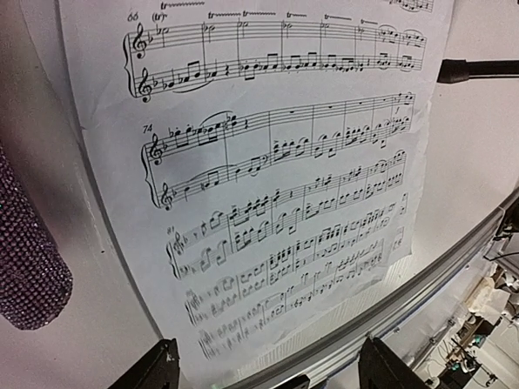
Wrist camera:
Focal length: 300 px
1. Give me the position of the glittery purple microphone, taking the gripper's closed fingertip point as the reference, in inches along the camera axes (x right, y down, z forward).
(-3.3, -1.3, -0.6)
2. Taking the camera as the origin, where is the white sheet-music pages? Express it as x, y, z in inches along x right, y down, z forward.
(0.2, -0.6, 6.1)
